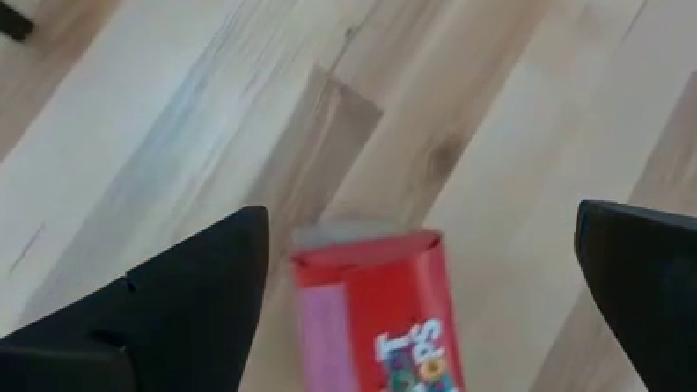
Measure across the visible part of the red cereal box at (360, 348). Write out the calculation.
Actual size ≈ 4.0 cm
Endpoints: (303, 357), (454, 334)
Apparent size = √((454 - 303)² + (357 - 334)²) = 153 px
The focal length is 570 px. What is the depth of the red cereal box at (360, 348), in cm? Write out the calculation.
Distance from the camera = focal length × actual size / apparent size = 570 × 4.0 / 153 = 14.9 cm
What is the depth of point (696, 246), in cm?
7.6
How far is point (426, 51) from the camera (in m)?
0.286
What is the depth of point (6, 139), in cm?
24.7
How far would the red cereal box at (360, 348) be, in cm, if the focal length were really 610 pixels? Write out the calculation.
Distance from the camera = focal length × actual size / apparent size = 610 × 4.0 / 153 = 15.9 cm
